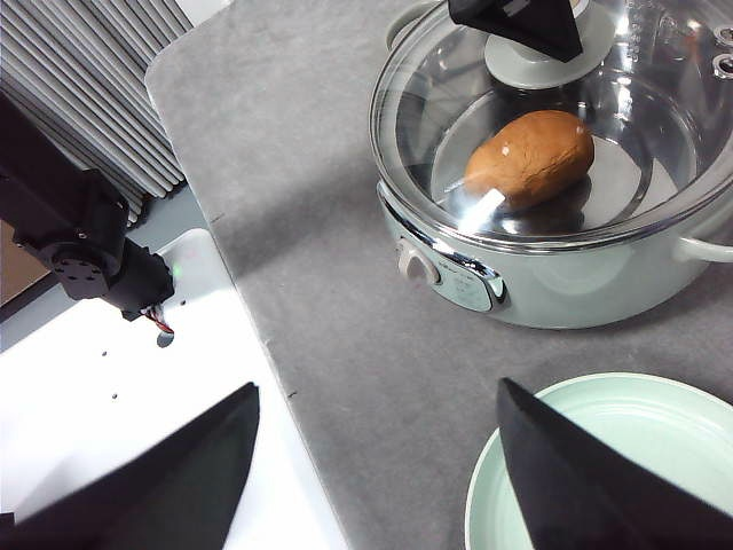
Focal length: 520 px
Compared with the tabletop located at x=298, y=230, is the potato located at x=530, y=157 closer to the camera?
Yep.
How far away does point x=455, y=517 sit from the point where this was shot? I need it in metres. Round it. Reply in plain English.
In camera coordinates, point x=455, y=517 has a depth of 0.36m.
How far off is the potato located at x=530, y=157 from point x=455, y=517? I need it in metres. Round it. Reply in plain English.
From point x=455, y=517 to the potato located at x=530, y=157 it is 0.25m.
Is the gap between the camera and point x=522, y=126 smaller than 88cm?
Yep.
